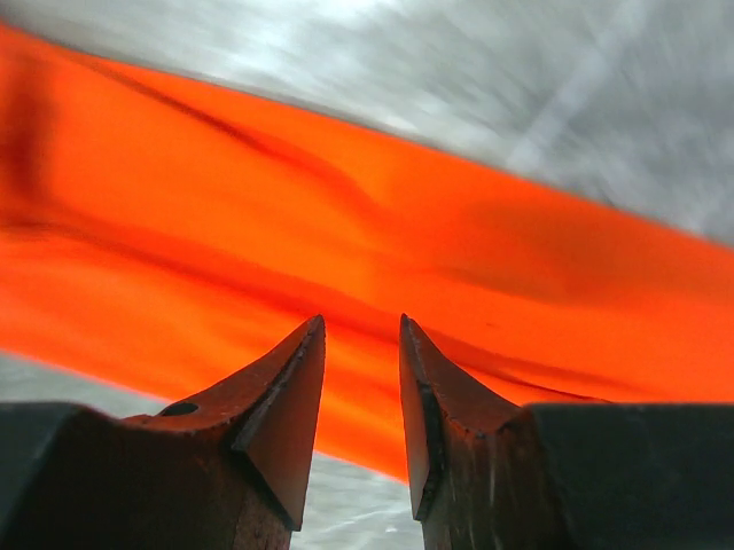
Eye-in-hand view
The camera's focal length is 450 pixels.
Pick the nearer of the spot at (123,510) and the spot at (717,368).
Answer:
The closer one is the spot at (123,510).
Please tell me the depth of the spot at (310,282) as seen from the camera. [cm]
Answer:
I'd say 20.2 centimetres.
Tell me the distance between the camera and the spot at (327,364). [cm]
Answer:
It's roughly 22.0 centimetres from the lens.
